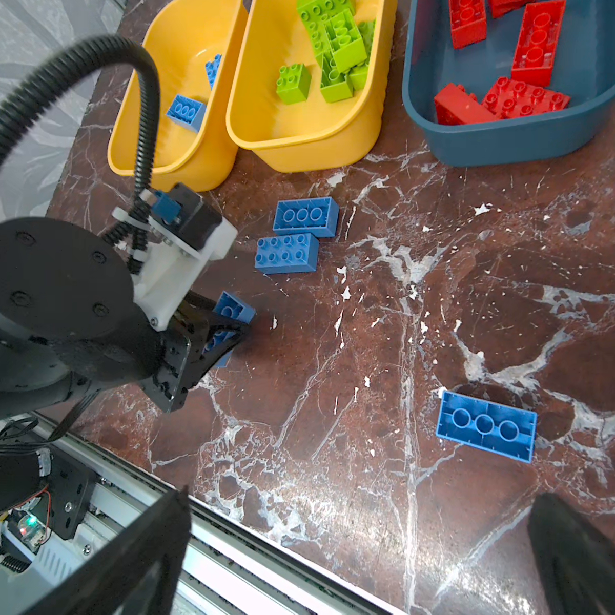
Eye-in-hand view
Input: Before I do anything, I need to know how wide the blue lego at (287, 254) is.
A. 36mm B. 112mm C. 21mm D. 64mm
Output: A. 36mm
Input: Any idea how far the yellow rounded plastic tub at (331, 142) is from the blue rectangular plastic brick at (488, 426)?
A. 558mm B. 385mm C. 183mm D. 265mm
Output: D. 265mm
Input: Which is nearest the camera out of the blue rectangular plastic brick at (488, 426) and the blue lego at (287, 254)?
A. the blue rectangular plastic brick B. the blue lego
Output: A. the blue rectangular plastic brick
